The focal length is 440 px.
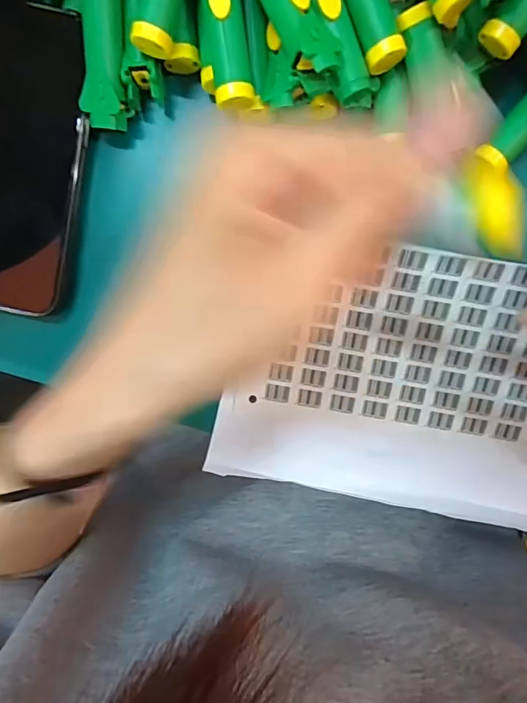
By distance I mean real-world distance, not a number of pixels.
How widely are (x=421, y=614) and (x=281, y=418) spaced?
130 millimetres

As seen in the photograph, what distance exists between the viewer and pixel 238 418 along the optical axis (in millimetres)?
266

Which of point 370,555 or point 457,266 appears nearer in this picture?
point 457,266

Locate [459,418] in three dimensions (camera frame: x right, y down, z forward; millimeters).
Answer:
(119, 40, 257)

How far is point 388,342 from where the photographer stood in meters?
0.251

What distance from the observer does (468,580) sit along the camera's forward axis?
0.270 meters

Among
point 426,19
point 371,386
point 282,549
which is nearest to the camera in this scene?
point 426,19

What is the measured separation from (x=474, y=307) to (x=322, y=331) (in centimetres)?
8.5

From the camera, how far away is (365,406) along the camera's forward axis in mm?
263

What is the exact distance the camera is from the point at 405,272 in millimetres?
234

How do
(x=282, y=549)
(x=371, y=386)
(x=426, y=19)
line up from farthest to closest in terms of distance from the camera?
(x=282, y=549), (x=371, y=386), (x=426, y=19)

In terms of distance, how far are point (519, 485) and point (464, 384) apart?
0.077 m

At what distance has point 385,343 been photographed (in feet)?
0.826

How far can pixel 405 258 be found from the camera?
0.230 meters

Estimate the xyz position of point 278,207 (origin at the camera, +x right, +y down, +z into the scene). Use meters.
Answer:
(0.004, -0.038, 0.116)

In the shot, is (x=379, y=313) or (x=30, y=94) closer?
(x=379, y=313)

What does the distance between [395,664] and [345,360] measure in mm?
157

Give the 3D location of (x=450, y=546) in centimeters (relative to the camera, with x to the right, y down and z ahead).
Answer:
(13.2, 13.7, 29.7)

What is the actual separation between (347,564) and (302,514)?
0.144 feet

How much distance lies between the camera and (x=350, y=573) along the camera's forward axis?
270 mm

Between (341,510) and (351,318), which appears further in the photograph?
(341,510)

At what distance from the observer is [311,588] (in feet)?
0.847

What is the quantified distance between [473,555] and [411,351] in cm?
15.5
